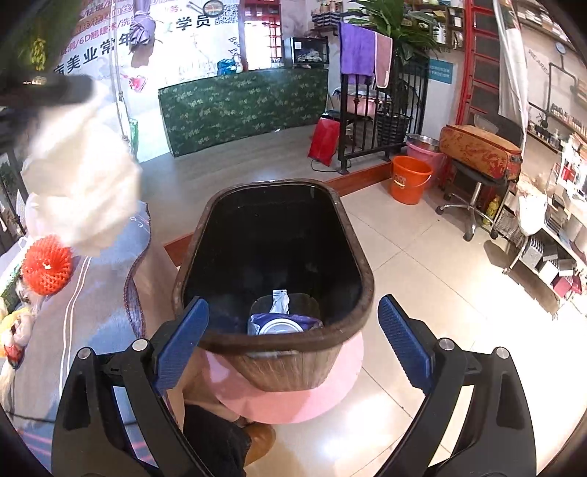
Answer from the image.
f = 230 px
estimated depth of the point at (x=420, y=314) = 79cm
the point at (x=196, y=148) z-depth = 197cm
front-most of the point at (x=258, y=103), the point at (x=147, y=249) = the point at (x=147, y=249)
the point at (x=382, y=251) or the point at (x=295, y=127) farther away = the point at (x=295, y=127)
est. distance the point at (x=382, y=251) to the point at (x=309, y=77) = 221cm
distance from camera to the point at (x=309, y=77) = 213cm
